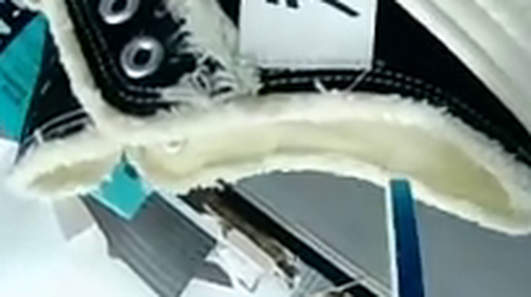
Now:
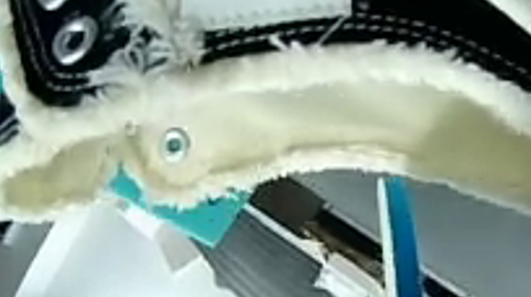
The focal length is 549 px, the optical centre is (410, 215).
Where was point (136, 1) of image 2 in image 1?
[199, 32]
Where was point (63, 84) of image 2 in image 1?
[135, 96]
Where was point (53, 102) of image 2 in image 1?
[128, 111]
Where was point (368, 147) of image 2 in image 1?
[341, 155]
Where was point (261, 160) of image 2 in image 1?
[252, 158]
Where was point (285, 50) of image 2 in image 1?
[324, 93]
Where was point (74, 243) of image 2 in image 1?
out of view
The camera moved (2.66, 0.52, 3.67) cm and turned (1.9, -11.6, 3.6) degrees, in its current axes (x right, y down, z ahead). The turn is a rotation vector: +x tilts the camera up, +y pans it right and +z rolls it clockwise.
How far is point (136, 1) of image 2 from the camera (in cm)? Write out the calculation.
In image 1: (199, 32)
Lens distortion: too large to triangulate
Depth by eye ≈ 9.3 cm
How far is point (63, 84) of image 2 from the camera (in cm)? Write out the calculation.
In image 1: (135, 96)
Lens distortion: too large to triangulate
Depth by eye ≈ 9.0 cm
